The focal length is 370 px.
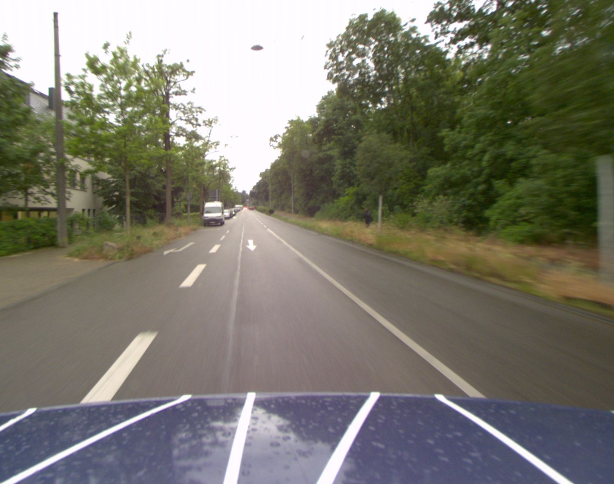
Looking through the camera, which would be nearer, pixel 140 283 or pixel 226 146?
pixel 140 283

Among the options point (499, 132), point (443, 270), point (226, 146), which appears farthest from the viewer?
point (226, 146)

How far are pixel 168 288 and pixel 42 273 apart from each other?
15.9ft

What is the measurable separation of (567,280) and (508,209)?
37.0ft

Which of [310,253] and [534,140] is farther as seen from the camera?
[310,253]

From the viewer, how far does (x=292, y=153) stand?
70.1 m

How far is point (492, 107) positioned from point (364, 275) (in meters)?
16.9

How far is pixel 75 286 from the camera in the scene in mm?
8130

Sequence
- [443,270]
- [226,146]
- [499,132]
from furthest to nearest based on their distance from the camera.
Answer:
[226,146], [499,132], [443,270]

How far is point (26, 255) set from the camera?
42.9 feet

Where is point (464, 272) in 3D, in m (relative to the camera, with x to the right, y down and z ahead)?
(3.67, 0.68, 9.60)

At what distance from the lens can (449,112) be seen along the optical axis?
129 feet

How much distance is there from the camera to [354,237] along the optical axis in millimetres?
18093

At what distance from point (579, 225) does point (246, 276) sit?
39.2 feet

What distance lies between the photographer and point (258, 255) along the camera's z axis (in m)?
13.1

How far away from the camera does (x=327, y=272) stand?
9816 millimetres

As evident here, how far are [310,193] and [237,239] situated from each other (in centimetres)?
4115

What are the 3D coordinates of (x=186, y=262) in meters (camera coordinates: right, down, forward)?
(-3.98, 0.67, 11.59)

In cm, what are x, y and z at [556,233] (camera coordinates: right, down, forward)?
(878, -37, 1477)

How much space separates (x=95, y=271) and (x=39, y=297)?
3.13m

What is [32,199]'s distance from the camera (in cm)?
1976

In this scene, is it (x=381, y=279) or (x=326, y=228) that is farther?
(x=326, y=228)

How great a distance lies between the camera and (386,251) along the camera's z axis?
14065mm
